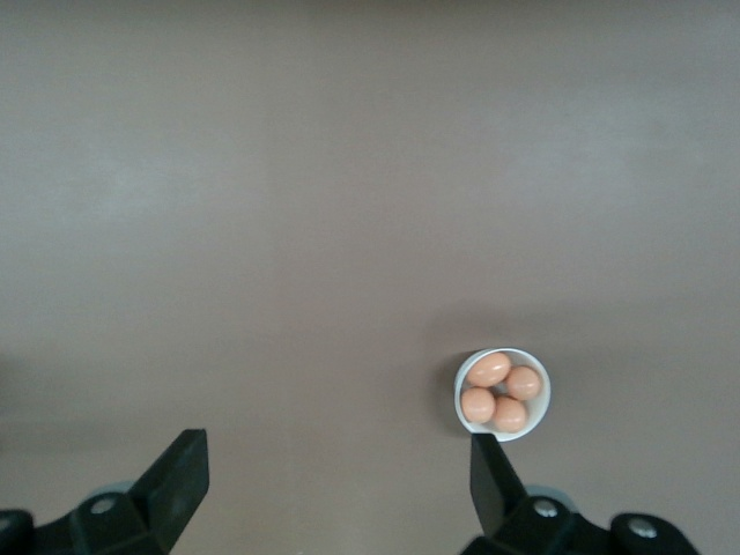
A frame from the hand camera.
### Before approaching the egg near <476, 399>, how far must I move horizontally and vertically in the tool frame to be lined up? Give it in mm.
140 to the right, then 128 down

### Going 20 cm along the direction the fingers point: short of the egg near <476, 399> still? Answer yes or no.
yes

